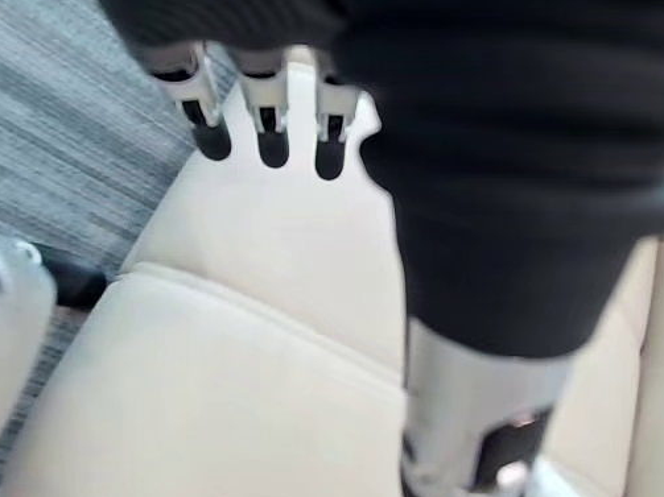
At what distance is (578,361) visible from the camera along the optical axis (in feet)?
1.423

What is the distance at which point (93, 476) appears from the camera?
219mm

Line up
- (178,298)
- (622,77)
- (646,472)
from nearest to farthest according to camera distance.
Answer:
(622,77), (178,298), (646,472)

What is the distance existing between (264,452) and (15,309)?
162 millimetres

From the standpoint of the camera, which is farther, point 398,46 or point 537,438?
point 537,438

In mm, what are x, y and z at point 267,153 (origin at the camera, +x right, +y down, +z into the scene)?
(-29, -42, 174)

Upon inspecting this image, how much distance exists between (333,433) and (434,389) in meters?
0.237

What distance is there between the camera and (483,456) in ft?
0.224

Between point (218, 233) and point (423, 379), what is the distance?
9.00 inches

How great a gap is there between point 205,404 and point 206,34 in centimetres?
22.7

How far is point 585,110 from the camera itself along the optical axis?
38mm

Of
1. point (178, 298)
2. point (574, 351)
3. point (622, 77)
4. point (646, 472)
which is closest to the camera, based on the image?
point (622, 77)

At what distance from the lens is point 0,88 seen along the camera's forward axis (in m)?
0.516

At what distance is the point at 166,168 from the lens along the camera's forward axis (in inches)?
24.35

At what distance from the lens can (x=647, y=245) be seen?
1.850 ft

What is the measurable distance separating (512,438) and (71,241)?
0.620 metres

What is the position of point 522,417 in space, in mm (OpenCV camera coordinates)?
(29, 26, 63)

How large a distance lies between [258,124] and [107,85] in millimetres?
565

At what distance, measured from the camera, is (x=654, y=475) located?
479 mm

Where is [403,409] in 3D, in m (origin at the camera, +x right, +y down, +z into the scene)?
(0.054, 0.123, 0.307)

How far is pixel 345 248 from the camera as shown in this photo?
298 millimetres

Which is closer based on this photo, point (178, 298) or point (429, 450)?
point (429, 450)

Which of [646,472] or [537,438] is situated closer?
[537,438]
